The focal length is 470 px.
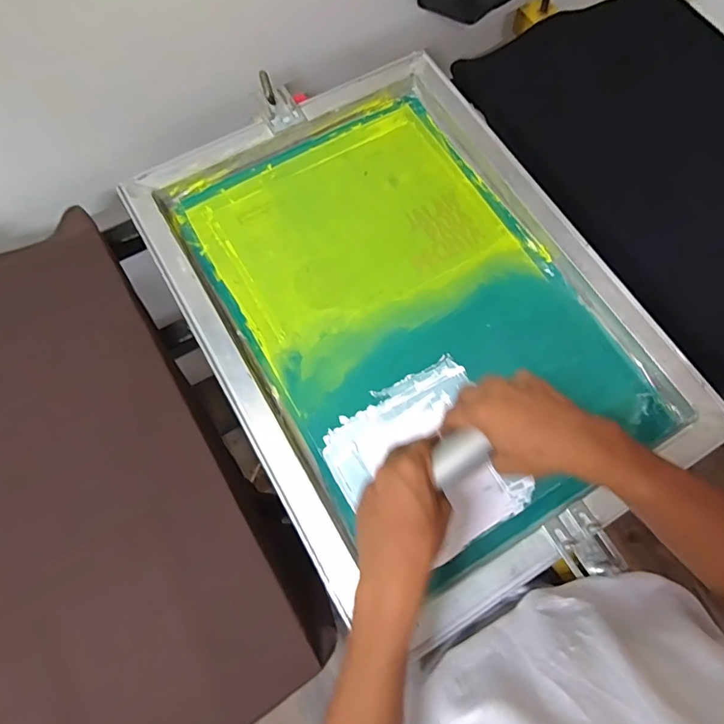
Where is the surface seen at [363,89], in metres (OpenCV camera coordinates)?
(0.009, -0.390, 0.714)

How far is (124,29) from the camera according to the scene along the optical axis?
2.376 feet

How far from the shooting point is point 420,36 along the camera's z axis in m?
0.818

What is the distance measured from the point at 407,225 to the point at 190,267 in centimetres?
27.5

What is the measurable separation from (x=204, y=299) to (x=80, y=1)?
1.451ft

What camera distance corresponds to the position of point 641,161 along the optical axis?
0.555 meters

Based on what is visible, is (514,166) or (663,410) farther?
(514,166)

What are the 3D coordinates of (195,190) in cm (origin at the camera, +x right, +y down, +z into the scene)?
(-21.8, -22.9, 68.8)

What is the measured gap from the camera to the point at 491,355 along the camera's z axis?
56.4 centimetres

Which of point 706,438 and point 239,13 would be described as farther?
point 239,13

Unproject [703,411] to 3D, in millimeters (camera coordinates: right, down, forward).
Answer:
(383, 55, 482)

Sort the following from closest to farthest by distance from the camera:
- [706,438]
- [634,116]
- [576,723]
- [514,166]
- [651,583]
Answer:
[576,723] < [651,583] < [706,438] < [634,116] < [514,166]

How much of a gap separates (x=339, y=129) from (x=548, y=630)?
67.7 centimetres

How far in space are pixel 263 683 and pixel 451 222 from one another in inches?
23.84

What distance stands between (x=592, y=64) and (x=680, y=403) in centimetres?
41.6

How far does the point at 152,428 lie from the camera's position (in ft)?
2.022

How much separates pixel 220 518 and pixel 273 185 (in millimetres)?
443

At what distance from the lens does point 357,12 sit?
0.781 metres

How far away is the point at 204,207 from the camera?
0.675m

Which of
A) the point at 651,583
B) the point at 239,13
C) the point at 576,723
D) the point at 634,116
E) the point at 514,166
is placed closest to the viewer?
the point at 576,723

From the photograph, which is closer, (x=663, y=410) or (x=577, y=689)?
(x=577, y=689)

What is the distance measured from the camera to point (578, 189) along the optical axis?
24.72 inches

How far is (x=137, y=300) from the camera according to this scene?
0.653 metres
